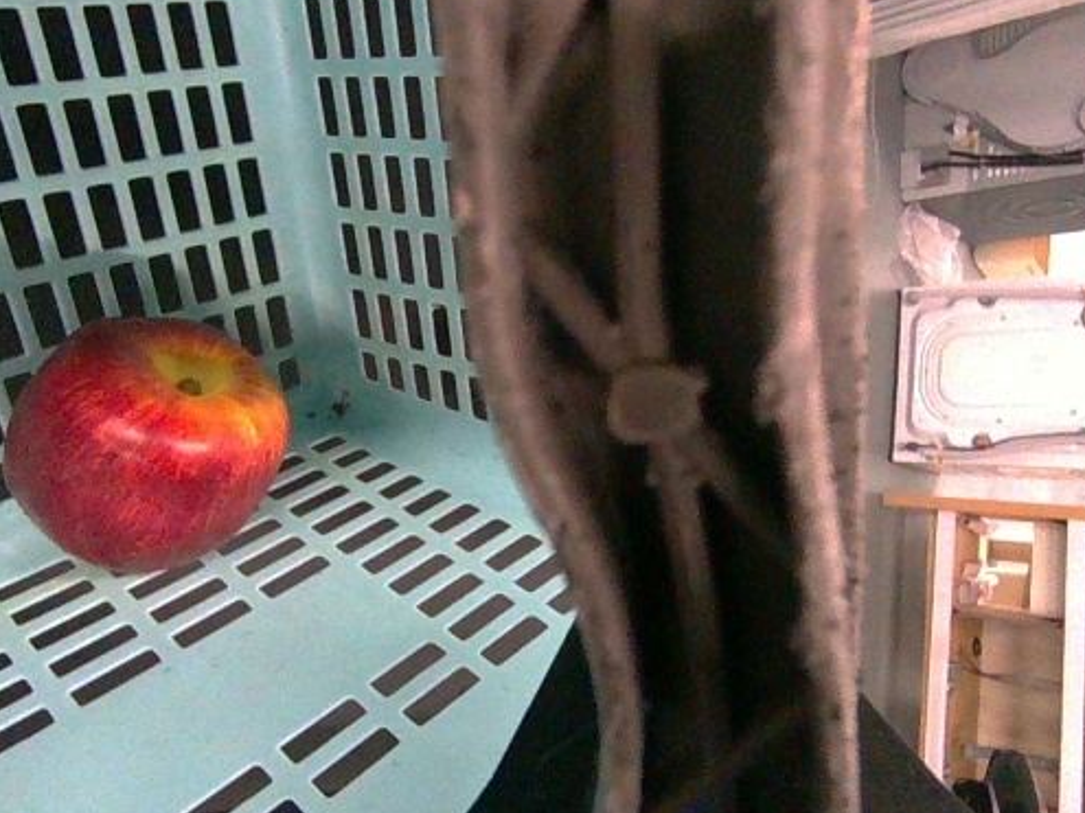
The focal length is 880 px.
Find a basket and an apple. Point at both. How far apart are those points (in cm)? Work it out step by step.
Basket: pixel (154, 743), depth ≈ 23.4 cm
Apple: pixel (145, 439), depth ≈ 24.0 cm
Gap across the image ≈ 8.2 cm
Depth gap = 24.0 - 23.4 = 0.6 cm
Straight-line distance = sqrt(gap across the image^2 + depth gap^2) = sqrt(8.2^2 + 0.6^2) = 8.2 cm
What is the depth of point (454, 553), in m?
0.303
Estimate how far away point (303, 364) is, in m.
0.357
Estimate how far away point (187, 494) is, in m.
0.248
